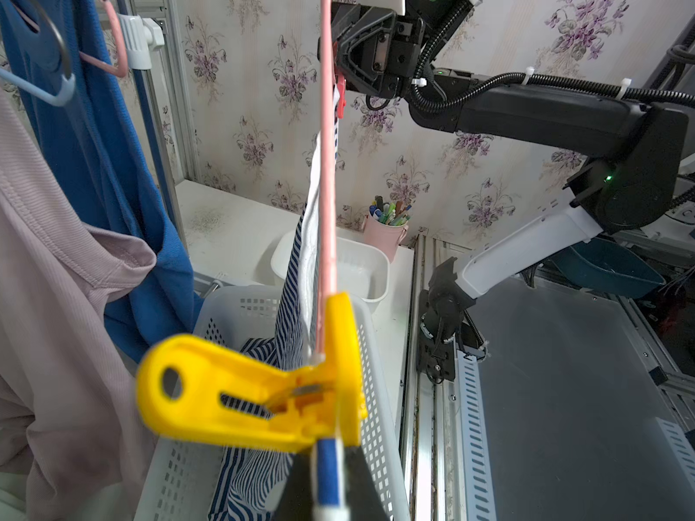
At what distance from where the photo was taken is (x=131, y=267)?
24.3 centimetres

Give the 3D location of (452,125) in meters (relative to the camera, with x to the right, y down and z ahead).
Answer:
(0.130, -0.159, 0.372)

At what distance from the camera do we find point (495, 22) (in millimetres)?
573

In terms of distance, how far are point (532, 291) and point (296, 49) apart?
803 millimetres

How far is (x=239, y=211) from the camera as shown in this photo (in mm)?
790

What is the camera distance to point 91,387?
266 mm

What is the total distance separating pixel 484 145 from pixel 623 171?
40.1cm

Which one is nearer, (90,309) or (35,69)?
(90,309)

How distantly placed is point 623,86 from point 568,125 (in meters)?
0.057

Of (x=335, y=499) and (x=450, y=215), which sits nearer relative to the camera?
(x=335, y=499)

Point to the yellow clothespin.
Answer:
(253, 397)

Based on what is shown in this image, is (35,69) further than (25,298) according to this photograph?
Yes

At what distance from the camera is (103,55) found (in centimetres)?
17.4

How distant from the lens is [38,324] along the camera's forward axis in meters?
0.207

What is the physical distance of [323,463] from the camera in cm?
6.2

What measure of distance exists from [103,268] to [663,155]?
0.529m

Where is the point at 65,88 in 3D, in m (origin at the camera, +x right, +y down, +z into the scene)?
(-0.194, -0.111, 0.188)

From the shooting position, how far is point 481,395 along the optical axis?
1.772ft
